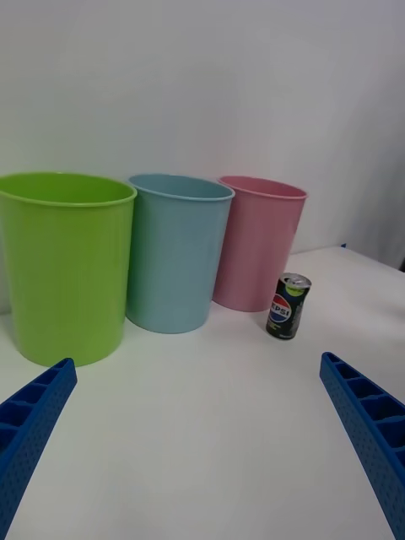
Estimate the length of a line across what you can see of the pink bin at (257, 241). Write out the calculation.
True span ~ 26.6 cm
Edge pixels: (240, 311), (264, 179)
Span in the image = sqrt((264 - 240)**2 + (311 - 179)**2) = 134 px
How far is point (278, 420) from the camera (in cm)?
39.6
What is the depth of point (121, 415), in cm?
37.3
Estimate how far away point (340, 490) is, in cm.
32.9
